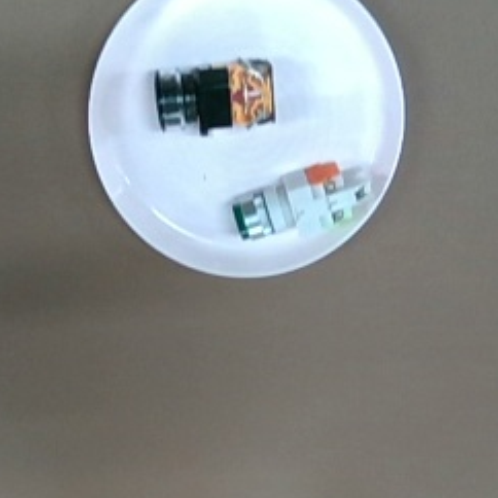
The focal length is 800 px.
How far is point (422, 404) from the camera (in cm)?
57.3
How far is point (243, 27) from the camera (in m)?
0.449
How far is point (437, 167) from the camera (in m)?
0.494
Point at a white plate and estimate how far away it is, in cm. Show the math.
Pixel: (233, 7)
Edges: (89, 116), (402, 116)
Size in pixels = 402 − 89 = 313 px
Actual size ≈ 18.3 cm
Depth = focal length × actual size ÷ size in pixels = 800 × 18.3 ÷ 313 = 46.8 cm
